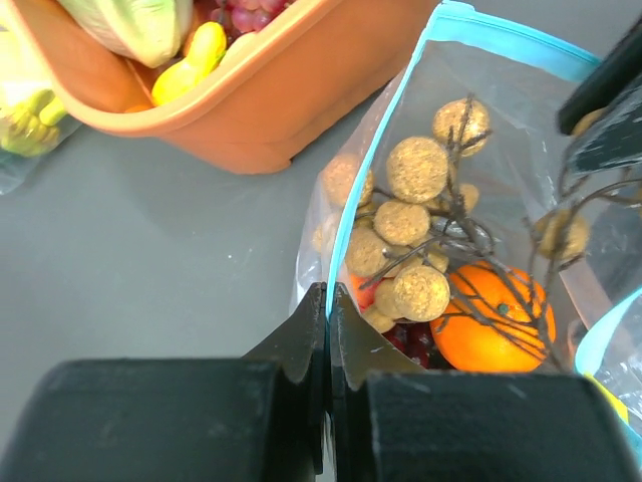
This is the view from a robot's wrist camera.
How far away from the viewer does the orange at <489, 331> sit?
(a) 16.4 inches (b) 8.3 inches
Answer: (b)
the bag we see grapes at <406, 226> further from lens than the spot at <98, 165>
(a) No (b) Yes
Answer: (a)
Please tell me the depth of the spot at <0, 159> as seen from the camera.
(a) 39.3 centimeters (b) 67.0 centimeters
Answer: (a)
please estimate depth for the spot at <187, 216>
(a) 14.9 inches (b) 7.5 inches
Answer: (a)
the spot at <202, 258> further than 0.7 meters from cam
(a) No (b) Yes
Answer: (a)
